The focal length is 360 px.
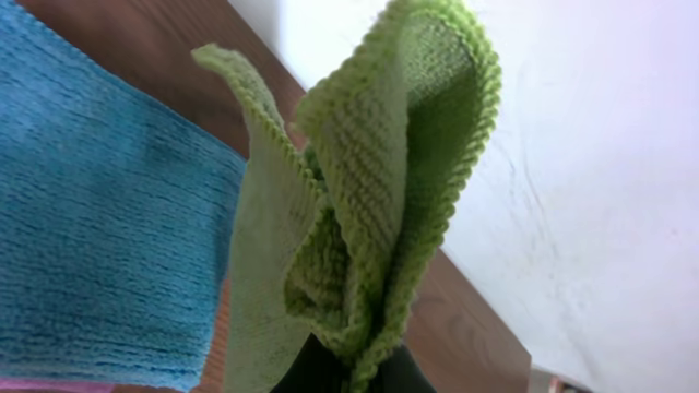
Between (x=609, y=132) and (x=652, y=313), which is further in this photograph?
(x=652, y=313)

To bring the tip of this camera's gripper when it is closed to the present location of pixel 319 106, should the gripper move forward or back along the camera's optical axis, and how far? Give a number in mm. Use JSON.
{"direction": "back", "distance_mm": 21}

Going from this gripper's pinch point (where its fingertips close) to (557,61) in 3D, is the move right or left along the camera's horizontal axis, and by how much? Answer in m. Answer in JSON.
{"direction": "right", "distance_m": 0.176}

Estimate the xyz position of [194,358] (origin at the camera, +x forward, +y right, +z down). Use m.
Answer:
(0.190, -0.085, 0.087)

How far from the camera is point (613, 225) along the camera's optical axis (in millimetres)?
449

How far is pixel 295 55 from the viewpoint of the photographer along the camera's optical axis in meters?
0.35

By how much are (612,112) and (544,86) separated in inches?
2.68

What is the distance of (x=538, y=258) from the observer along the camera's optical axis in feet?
1.85

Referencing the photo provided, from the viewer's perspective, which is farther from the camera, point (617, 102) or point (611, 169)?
point (611, 169)

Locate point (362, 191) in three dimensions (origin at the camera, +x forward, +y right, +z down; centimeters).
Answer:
(7.6, 0.2, -0.1)

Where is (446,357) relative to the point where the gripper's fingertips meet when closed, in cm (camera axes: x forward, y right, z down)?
(49.5, 15.8, 23.5)

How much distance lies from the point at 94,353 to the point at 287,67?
0.911 feet

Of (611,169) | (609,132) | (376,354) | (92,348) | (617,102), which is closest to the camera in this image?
(376,354)

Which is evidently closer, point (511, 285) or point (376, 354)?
point (376, 354)

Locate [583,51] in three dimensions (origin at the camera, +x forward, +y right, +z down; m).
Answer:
(0.288, 0.190, -0.119)

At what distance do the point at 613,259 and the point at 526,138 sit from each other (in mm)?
284

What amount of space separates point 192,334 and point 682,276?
2.069 ft

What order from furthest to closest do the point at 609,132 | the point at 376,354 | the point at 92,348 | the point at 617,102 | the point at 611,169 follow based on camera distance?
the point at 611,169
the point at 609,132
the point at 617,102
the point at 92,348
the point at 376,354

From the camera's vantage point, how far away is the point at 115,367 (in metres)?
0.17

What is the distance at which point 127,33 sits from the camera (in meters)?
0.24

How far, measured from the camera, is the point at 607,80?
300 millimetres

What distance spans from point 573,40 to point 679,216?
27.2 centimetres

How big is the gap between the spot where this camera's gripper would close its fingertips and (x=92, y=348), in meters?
0.15

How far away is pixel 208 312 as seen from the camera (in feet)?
0.67

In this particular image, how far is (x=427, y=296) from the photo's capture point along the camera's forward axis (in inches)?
21.46

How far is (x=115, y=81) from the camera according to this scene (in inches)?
8.37

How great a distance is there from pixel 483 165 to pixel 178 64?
1.099ft
